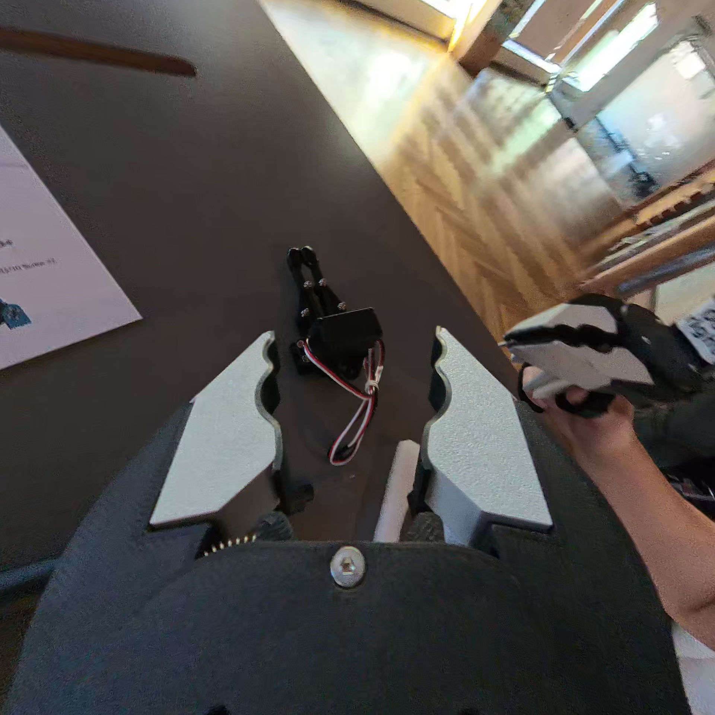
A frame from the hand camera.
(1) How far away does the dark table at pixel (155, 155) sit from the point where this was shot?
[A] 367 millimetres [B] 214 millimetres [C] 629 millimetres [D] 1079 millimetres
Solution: [B]
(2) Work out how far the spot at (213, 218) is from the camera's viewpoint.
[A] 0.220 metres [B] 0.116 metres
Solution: [A]
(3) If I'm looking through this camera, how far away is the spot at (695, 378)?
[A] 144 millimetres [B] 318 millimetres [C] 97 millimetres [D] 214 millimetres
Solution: [D]
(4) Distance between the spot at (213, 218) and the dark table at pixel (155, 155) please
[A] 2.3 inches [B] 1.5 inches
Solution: [A]
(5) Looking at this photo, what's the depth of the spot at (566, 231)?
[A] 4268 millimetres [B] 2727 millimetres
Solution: [A]
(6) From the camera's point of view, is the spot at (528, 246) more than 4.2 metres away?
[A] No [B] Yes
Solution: [A]
